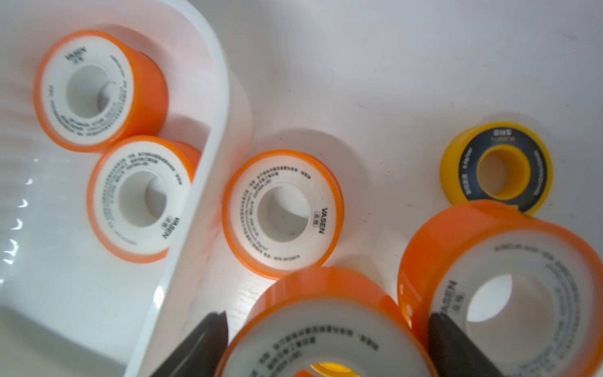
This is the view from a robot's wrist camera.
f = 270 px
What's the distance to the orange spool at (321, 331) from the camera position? 7.0 cm
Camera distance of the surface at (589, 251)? 7.7 cm
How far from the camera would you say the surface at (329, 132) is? 17.1 cm
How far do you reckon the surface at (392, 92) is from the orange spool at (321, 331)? 14.0 cm
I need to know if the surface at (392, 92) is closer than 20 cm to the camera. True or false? True
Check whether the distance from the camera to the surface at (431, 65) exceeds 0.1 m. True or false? True
